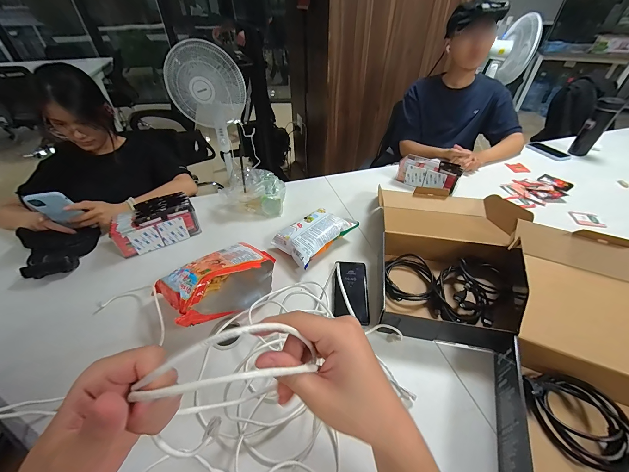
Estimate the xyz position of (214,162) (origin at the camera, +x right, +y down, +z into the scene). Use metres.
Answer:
(-0.964, -0.710, 2.545)

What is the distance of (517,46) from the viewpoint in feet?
6.123

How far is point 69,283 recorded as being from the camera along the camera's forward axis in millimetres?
651

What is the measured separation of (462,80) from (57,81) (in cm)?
146.6

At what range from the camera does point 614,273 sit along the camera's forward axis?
1.815ft

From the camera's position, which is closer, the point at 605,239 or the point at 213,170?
the point at 605,239

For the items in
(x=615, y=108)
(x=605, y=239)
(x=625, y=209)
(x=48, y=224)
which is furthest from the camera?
(x=615, y=108)

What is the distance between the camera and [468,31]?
1.026m

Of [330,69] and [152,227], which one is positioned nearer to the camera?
[152,227]

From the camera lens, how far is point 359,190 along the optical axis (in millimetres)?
959

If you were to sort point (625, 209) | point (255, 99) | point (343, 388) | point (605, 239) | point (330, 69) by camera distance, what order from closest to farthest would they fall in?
point (343, 388), point (605, 239), point (625, 209), point (330, 69), point (255, 99)

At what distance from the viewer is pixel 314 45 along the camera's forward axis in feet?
5.137

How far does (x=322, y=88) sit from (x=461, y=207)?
1203mm

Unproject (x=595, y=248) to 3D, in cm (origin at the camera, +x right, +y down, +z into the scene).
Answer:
(61.0, 2.8, 57.3)

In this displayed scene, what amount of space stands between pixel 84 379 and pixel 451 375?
530 millimetres

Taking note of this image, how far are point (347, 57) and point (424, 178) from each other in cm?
97.6

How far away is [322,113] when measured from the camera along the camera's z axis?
1.762 metres

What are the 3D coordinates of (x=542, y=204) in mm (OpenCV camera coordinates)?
(759, -105, 879)

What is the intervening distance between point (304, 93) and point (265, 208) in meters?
1.559

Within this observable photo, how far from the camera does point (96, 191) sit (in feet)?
3.331

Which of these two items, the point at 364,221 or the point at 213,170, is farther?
the point at 213,170

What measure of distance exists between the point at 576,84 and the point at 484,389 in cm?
175.1

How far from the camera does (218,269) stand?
1.731ft
